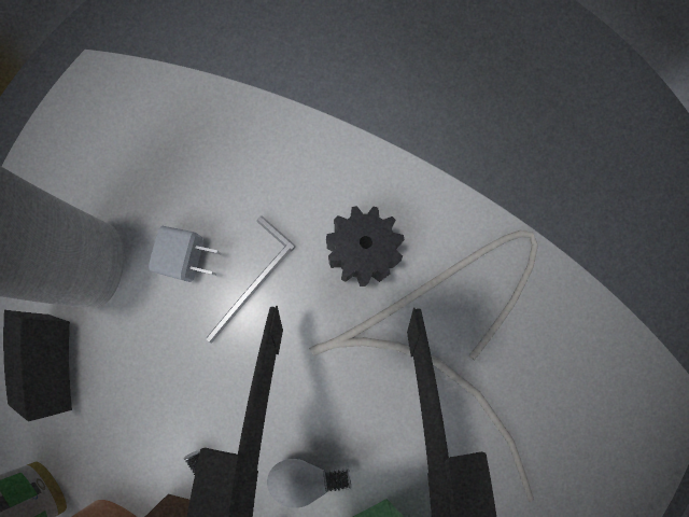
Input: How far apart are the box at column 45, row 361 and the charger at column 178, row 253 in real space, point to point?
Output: Just about 14.7 centimeters.
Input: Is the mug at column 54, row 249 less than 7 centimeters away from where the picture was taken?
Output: No.
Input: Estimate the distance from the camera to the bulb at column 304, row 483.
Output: I'd say 11.8 centimeters.
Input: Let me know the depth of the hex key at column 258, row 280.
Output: The camera is 16.1 centimeters from the hex key at column 258, row 280.
